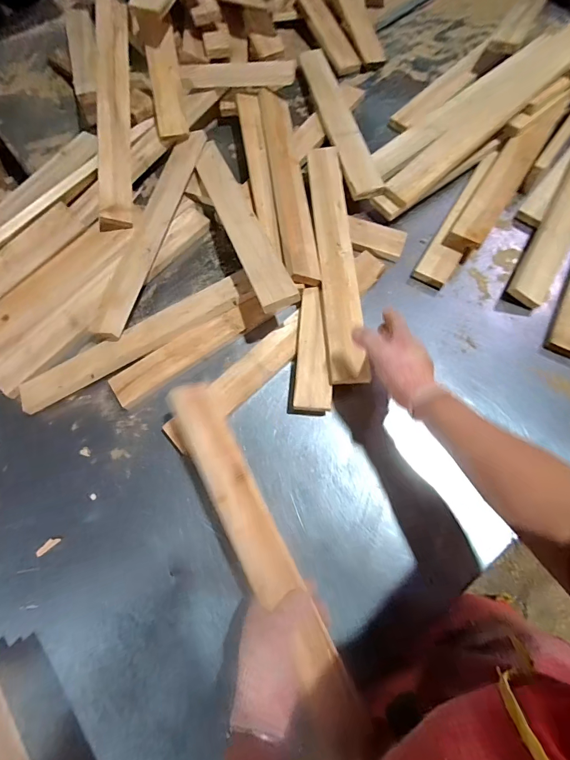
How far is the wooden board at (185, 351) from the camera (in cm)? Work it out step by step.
Opposite edges: (114, 396), (242, 315)
Physical size: about 26.4 cm
Apparent size = sqrt((242 - 114)^2 + (396 - 315)^2) = 151 px
Focal length: about 360 px
Distance from the camera = focal length * physical size / apparent size = 360 * 26.4 / 151 = 62.9 cm
